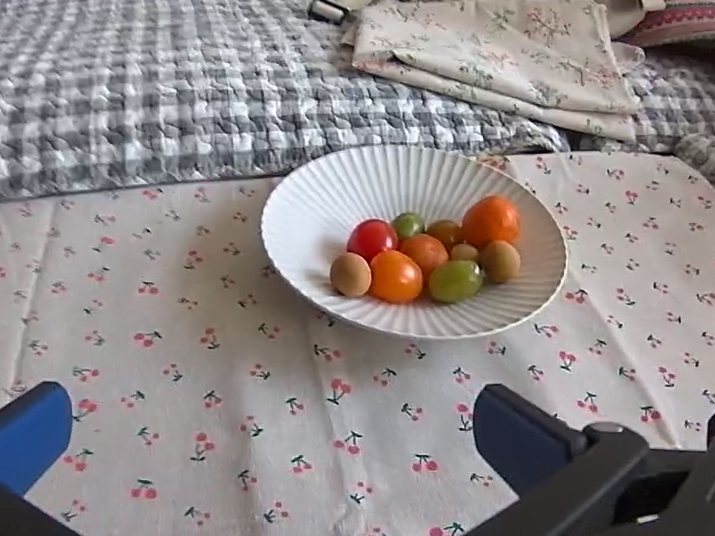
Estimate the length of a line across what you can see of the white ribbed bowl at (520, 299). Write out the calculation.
Physical span ≈ 21.4 cm
Opposite edges: (262, 219), (565, 266)
Span in the image = √((565 − 262)² + (266 − 219)²) = 307 px
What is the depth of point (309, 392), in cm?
36.2
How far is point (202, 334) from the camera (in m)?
0.40
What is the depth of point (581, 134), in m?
0.57
